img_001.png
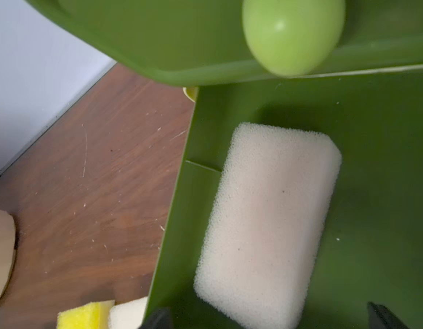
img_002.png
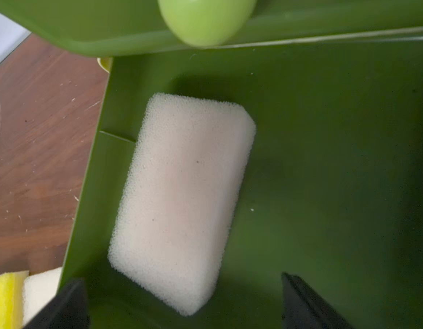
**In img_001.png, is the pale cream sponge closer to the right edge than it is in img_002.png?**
Yes.

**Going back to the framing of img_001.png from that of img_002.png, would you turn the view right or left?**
Left.

